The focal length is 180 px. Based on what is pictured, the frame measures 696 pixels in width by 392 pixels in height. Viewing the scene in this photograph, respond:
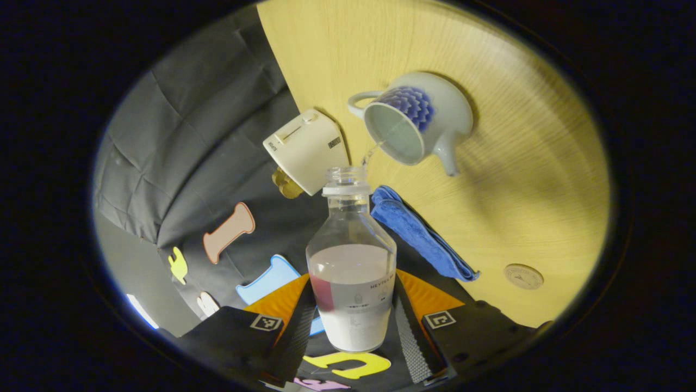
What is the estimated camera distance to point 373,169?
0.430 meters

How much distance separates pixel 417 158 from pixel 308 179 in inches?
14.32

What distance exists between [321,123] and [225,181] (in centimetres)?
52.5

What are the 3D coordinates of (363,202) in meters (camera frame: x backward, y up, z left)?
(-0.110, -0.003, -0.010)

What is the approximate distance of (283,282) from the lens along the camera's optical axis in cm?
50.1

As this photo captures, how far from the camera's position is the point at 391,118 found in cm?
13.2

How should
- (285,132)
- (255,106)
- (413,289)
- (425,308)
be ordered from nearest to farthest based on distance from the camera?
(425,308) → (413,289) → (285,132) → (255,106)

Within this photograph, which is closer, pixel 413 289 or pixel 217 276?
pixel 413 289

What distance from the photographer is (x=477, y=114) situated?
0.336ft

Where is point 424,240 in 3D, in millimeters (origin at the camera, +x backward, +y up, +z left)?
(-414, -127, -202)

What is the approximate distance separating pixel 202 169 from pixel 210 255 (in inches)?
16.90

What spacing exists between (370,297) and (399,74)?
21.8 cm

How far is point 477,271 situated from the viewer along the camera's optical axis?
0.300 metres

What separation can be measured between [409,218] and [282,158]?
1.108 feet

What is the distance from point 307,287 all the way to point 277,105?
71.7 centimetres

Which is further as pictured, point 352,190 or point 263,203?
point 263,203

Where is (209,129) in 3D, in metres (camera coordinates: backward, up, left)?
(-0.410, 0.269, 0.482)

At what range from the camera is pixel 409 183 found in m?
0.329

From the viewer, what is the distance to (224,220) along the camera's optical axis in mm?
569

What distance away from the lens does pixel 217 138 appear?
1.609 feet

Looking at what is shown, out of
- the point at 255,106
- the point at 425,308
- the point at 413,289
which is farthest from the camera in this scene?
the point at 255,106

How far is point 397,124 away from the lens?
136 mm

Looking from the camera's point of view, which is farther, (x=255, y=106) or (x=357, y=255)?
(x=255, y=106)
